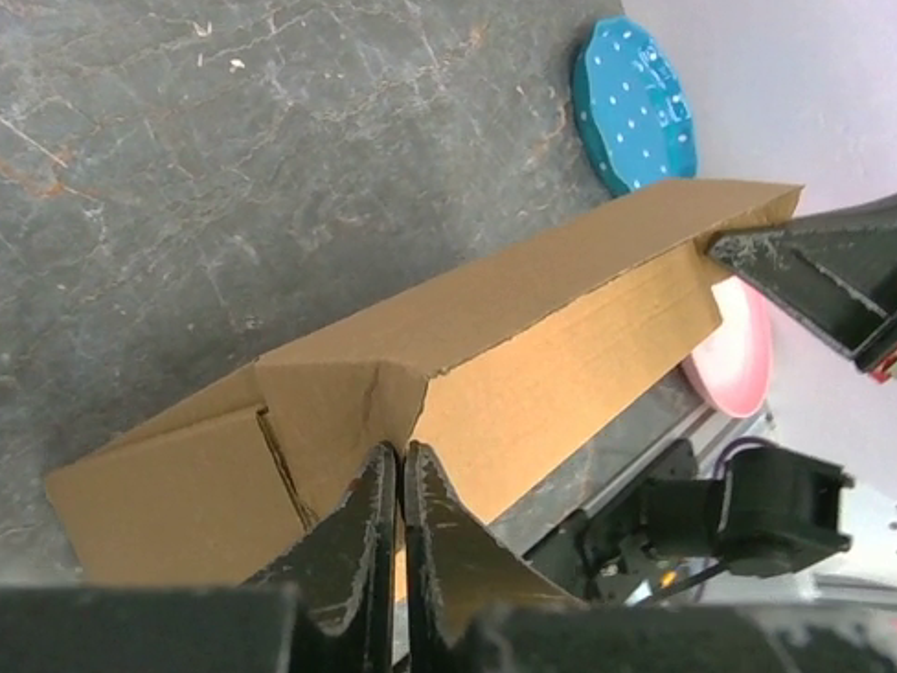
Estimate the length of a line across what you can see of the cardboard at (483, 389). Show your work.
True size ~ 29.3 cm
Opposite edges: (87, 568), (708, 289)
Size in pixels = sqrt((708 - 87)**2 + (568 - 289)**2) = 681 px
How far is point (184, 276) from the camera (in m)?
0.360
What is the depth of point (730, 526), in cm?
50.6
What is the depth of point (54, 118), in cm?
32.7
